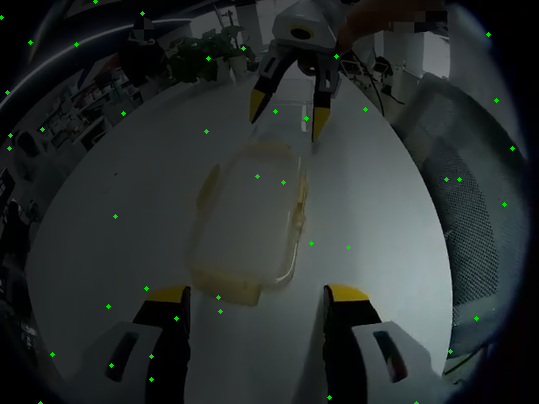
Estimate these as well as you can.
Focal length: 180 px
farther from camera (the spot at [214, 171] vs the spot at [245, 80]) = The spot at [245, 80].
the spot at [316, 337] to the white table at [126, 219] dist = 0.30 meters.
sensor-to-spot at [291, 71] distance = 0.67 meters.
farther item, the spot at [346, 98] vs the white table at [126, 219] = The spot at [346, 98].
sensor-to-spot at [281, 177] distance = 0.22 meters.
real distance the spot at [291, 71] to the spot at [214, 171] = 0.75 meters.
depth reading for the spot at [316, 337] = 0.11 meters.
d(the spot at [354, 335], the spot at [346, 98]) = 0.52 meters.
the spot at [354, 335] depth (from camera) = 0.05 meters.
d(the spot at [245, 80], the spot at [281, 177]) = 0.64 meters.
